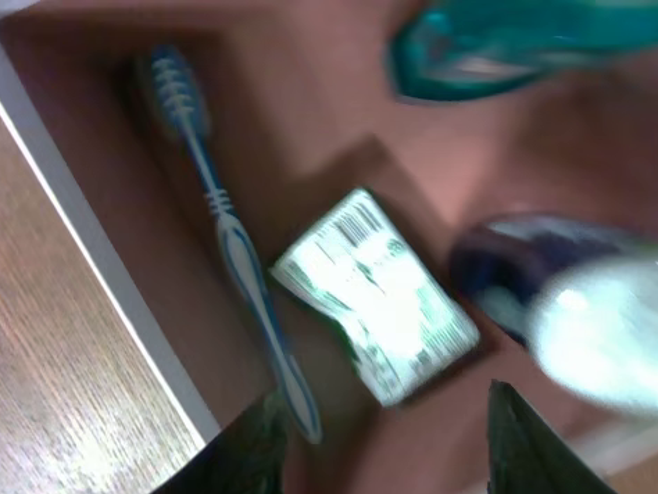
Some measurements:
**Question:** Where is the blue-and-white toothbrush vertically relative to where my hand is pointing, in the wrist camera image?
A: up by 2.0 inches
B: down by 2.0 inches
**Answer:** A

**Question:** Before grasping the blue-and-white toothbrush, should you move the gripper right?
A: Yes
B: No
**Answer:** B

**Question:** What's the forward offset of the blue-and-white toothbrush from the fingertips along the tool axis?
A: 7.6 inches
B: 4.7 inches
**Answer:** B

